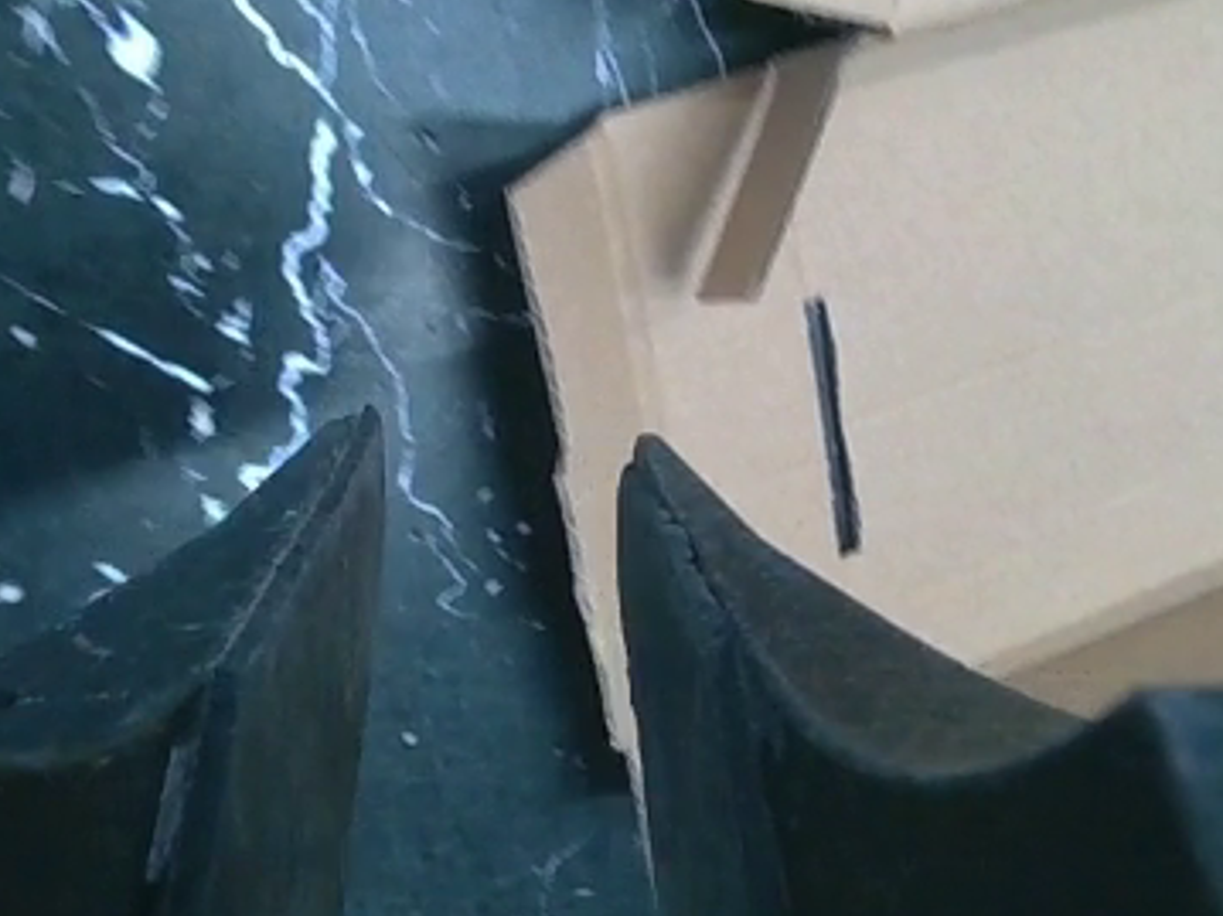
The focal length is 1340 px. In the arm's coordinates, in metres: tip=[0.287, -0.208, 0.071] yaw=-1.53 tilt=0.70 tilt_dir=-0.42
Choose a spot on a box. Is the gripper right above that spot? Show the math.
Box: pixel (1136, 308)
Spot straight below the gripper: (364, 322)
Error right in the image: about 0.145 m
Error up in the image: about -0.009 m
Image right, in the arm's axes = (cos(yaw), sin(yaw)) = (cos(-1.53), sin(-1.53)) = (0.041, -0.999)
Image up, in the arm's axes = (-sin(yaw), cos(yaw)) = (0.999, 0.041)
Move = error right * image right + error up * image up = 0.145 * (0.041, -0.999) + (-0.009) * (0.999, 0.041) = (-0.003, -0.145) m
Goal = tip + move = (0.287, -0.208) + (-0.003, -0.145) = (0.284, -0.353) m
Length of the move = sqrt((-0.003)^2 + (-0.145)^2) = 0.145 m
Lined up (within 0.02 m)? 0.145 >= 0.02, so no
